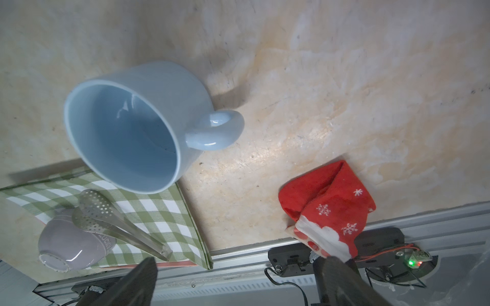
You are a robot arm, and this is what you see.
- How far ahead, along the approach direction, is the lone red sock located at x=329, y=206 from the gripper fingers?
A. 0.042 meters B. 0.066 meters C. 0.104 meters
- C. 0.104 meters
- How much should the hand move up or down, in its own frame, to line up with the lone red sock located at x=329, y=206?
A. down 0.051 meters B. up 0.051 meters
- A. down 0.051 meters
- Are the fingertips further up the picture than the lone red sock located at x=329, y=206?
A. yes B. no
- B. no
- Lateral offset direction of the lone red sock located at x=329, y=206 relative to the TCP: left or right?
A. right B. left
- A. right
